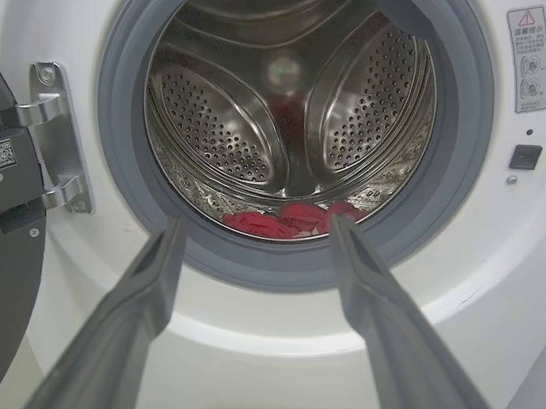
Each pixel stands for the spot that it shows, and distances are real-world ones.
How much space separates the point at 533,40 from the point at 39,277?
0.46 m

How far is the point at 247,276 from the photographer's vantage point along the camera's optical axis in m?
0.40

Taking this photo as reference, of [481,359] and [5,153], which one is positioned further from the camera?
[481,359]

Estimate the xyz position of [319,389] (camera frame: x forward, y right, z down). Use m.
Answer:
(0.465, 0.058, 0.236)

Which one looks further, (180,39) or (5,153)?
(180,39)

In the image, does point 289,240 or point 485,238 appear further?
point 289,240

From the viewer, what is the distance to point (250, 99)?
69.3cm

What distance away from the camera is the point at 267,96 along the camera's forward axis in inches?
27.17

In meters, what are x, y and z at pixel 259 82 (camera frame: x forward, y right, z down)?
(0.676, -0.026, -0.225)

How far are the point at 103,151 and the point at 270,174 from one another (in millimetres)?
462

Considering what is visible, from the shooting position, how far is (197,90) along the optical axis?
69.5cm

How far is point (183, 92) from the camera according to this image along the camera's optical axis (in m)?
0.70

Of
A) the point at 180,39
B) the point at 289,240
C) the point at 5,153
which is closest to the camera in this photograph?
the point at 5,153

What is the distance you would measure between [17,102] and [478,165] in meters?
0.41

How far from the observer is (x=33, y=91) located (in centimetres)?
30.6

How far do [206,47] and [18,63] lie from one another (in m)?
0.40

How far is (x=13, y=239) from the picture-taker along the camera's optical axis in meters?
0.29

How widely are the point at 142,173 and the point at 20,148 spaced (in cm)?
10.4

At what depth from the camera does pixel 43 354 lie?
0.45 m

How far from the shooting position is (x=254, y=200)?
30.75 inches

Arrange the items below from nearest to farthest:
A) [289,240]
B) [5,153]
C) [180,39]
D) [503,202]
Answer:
1. [5,153]
2. [503,202]
3. [289,240]
4. [180,39]

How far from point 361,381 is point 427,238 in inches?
8.18

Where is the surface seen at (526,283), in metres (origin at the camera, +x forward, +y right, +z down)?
(0.373, 0.257, 0.081)
